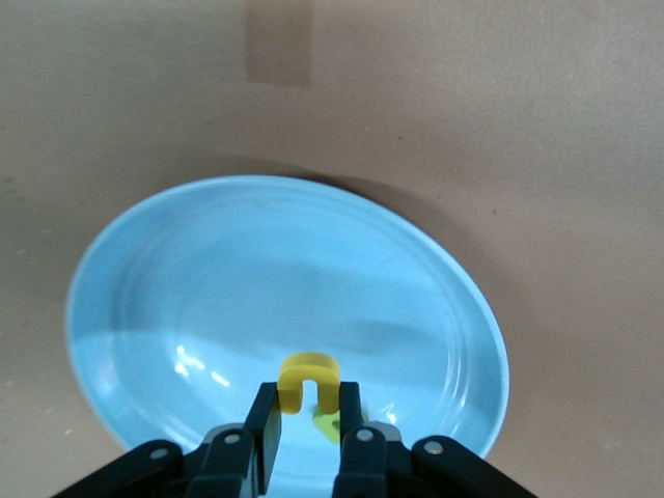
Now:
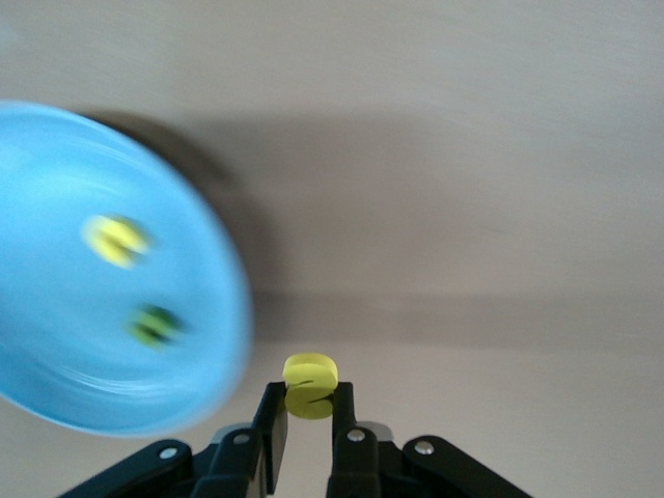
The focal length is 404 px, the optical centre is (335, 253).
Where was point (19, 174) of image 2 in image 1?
[243, 236]
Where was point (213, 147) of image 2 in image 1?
[507, 262]
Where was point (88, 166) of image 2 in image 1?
[345, 250]
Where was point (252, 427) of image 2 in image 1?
on the gripper
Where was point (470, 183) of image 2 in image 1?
out of view
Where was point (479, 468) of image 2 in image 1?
on the gripper
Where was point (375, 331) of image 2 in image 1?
[584, 466]
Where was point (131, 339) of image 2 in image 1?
[303, 424]
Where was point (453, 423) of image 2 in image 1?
out of view
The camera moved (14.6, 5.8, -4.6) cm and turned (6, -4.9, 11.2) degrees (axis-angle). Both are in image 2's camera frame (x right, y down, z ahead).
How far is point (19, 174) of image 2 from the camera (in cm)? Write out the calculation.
Same point in image 1: (243, 236)
Lens distortion: small
Corrected for the turn = (243, 236) rotated by (-6, 4.9, -11.2) degrees = (281, 293)
Parallax in x = 281 − 19 = 262 px
Pixels from centre = 281 − 335 = -54 px
Depth = (focal length × move right − pixels from centre × move ahead) / parallax = (404 × 14.6 − (-54) × (-4.6)) / 262 = (5898.4 − 248.4) / 262 = 5650 / 262 = 21.6 cm
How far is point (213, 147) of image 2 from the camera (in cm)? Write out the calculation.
Same point in image 1: (507, 262)
Lens distortion: small
Corrected for the turn = (507, 262) rotated by (-6, 4.9, -11.2) degrees = (553, 267)
Parallax in x = 553 − 213 = 340 px
Pixels from centre = 553 − 335 = 218 px
Depth = (focal length × move right − pixels from centre × move ahead) / parallax = (404 × 14.6 − 218 × (-4.6)) / 340 = (5898.4 − (-1002.8)) / 340 = 6901.2 / 340 = 20.3 cm
